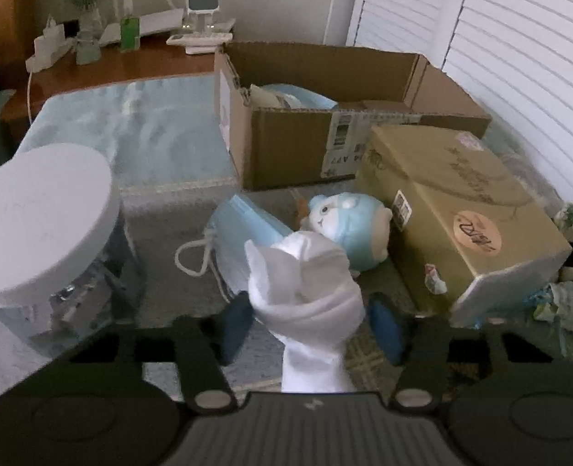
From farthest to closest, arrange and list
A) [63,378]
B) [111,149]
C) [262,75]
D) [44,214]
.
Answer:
[262,75] → [111,149] → [44,214] → [63,378]

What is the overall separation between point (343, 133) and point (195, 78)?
24.2 centimetres

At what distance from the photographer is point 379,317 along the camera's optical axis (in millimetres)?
116

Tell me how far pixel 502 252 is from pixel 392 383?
0.087 m

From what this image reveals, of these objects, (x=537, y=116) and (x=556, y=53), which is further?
(x=537, y=116)

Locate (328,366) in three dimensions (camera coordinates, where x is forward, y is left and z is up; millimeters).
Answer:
(133, -16, -55)

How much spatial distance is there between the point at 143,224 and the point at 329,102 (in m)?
0.173

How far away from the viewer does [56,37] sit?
1.702ft

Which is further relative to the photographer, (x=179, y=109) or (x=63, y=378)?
(x=179, y=109)

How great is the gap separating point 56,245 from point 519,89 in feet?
1.626

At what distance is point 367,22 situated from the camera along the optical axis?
747 mm

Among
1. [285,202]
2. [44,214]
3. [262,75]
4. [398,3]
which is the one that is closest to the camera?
[44,214]

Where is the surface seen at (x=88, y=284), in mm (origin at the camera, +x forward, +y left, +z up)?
(136, 91, -24)

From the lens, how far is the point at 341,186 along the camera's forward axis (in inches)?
10.18

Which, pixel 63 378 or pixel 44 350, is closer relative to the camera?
pixel 63 378

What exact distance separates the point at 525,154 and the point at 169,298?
436 millimetres

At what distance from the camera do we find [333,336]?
0.437ft

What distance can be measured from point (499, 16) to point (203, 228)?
1.552ft

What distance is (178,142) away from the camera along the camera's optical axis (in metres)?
0.282

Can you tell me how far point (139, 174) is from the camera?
0.818ft

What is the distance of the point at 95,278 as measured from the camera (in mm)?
139

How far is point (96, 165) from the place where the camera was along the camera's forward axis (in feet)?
0.484

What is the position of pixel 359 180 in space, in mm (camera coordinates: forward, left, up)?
(246, -54, 39)
